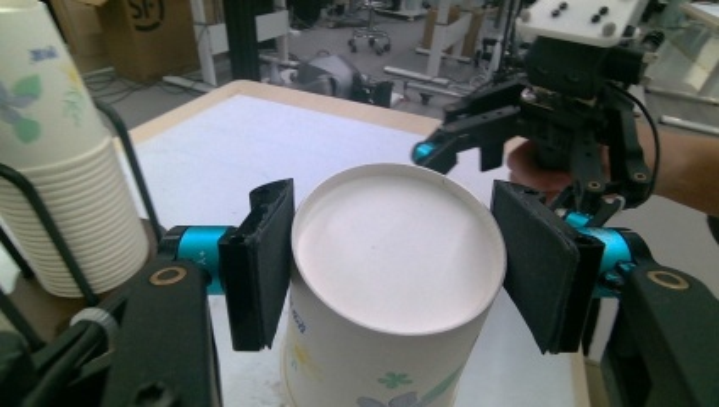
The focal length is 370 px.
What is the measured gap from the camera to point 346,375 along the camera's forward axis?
0.080 meters

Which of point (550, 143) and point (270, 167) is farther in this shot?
point (270, 167)

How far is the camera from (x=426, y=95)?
2.335m

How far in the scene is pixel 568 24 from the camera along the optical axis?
19.1cm

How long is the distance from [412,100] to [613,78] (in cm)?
221.2

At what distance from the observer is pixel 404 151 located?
503 mm

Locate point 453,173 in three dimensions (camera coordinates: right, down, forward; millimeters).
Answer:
(119, -37, 466)

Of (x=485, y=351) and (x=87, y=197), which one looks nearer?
(x=87, y=197)

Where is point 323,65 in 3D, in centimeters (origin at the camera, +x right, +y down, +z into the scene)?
(-19.8, -74.1, 197.4)

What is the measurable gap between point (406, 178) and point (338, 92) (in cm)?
196.8

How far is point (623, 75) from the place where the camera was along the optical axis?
0.197 m

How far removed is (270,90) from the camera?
661 mm

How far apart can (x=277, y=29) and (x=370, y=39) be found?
43.85 inches

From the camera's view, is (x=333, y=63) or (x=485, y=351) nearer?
(x=485, y=351)

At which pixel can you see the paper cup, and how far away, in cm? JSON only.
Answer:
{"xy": [390, 280], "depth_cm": 7.8}

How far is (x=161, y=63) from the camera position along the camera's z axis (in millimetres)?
2304

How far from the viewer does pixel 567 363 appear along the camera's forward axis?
0.870ft

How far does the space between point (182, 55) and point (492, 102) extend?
2.652 m
